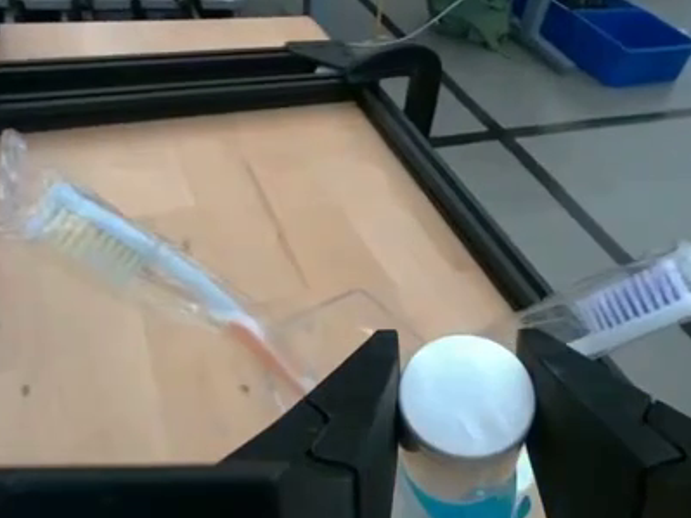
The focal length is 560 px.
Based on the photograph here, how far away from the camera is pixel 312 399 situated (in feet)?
0.244

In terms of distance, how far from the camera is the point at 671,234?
1773mm

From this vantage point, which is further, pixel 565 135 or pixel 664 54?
pixel 664 54

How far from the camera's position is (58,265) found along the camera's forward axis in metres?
0.337

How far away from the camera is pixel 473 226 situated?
0.373 meters

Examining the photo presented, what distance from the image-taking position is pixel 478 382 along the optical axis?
0.296 feet

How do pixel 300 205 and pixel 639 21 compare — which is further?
pixel 639 21

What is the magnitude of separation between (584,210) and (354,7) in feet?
5.581

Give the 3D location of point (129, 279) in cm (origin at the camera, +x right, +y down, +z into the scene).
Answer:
(-12.3, 1.2, 33.4)

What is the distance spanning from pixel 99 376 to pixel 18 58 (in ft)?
1.066

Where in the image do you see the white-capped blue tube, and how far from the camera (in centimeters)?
(461,435), 8.5 centimeters

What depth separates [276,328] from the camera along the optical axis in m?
0.319

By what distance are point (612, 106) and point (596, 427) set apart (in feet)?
8.892

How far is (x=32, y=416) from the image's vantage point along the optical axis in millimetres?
271

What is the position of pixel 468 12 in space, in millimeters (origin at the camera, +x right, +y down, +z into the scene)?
(599, -1191, 2645)

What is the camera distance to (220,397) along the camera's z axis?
28.5 centimetres

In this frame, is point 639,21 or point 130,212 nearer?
point 130,212

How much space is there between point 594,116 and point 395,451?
2.557 meters
